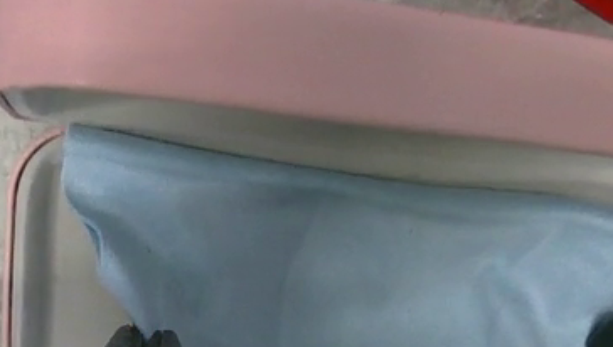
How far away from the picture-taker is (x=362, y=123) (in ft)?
0.282

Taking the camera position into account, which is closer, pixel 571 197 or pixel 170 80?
pixel 170 80

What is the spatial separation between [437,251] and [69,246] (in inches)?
3.24

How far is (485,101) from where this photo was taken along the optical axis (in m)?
0.090

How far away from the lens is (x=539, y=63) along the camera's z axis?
0.304ft

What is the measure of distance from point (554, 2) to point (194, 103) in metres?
0.135

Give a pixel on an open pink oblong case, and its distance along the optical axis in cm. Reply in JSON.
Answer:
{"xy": [411, 58], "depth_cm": 8.7}

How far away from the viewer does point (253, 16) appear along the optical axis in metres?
0.081

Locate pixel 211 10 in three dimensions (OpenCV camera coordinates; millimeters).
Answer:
(-10, -17, 79)

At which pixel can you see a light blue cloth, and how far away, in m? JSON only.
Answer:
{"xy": [362, 305], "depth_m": 0.165}

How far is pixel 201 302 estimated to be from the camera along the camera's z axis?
0.148 m

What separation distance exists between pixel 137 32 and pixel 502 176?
0.355ft

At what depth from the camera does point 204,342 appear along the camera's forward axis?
0.495 feet

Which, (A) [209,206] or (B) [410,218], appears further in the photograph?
(B) [410,218]

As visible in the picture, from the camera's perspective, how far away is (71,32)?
7.6cm

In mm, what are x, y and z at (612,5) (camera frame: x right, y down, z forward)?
(70, -38, 190)

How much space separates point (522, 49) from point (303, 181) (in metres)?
0.068

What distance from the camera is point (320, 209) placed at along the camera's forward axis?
155mm
